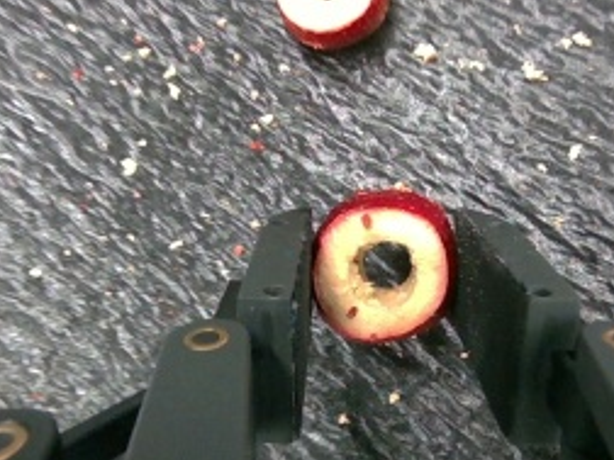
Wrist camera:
(1) Find the distance between the spot at x=125, y=98 and the camera. (Unit: inches) Return JSON.
Solution: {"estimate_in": 6.1}
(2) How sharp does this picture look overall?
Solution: Slightly soft and grainy
(3) Camera distance of pixel x=59, y=208 (inches)? Return JSON.
Solution: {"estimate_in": 6.1}
(4) Estimate the camera's range to pixel x=532, y=66. (Unit: inches) Return JSON.
Solution: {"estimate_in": 4.9}
(5) Give me the range from the camera to pixel x=261, y=164. (Unit: inches) Return JSON.
Solution: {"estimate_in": 5.7}
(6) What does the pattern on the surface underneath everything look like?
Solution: It has a dark, streaky, rippled pattern with pale grey flecks.
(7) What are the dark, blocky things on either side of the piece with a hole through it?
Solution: Gripper fingers
